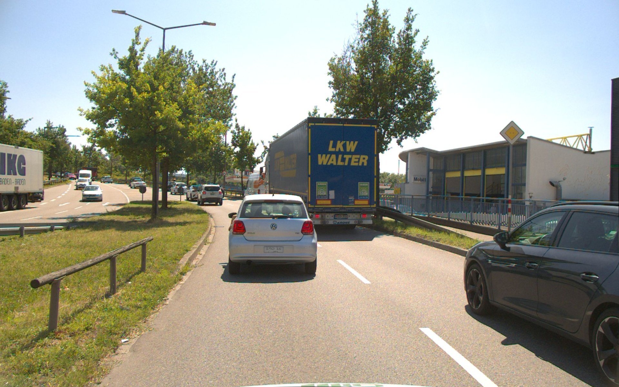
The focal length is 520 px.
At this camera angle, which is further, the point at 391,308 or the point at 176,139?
the point at 176,139

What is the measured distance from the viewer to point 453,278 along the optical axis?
937 cm

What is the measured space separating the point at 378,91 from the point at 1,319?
18533 millimetres

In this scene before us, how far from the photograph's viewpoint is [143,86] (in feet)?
69.9

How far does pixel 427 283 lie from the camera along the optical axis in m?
9.02

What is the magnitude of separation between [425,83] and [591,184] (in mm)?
21275

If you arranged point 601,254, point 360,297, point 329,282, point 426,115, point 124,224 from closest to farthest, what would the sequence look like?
1. point 601,254
2. point 360,297
3. point 329,282
4. point 124,224
5. point 426,115

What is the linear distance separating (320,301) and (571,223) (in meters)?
3.56

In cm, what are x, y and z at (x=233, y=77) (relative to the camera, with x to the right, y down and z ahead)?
(-513, -682, 3296)

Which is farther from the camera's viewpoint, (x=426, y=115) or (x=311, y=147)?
(x=426, y=115)

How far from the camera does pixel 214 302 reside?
23.6ft

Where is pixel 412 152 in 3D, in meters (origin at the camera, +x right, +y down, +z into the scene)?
(9.36, -3.43, 49.70)

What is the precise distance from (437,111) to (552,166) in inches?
726

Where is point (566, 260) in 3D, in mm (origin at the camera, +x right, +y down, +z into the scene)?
(2373, 630, 4901)

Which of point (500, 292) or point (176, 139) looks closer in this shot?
point (500, 292)

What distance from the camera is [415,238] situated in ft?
54.8

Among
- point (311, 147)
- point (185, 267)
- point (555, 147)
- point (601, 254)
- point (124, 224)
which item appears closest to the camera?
point (601, 254)

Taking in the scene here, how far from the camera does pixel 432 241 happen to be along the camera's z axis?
603 inches

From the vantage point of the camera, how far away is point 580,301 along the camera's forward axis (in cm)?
464

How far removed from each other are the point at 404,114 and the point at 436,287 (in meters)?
18.2

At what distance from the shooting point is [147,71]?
22756 mm

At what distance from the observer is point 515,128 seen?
12.6 metres

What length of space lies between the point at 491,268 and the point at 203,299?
3.92 metres
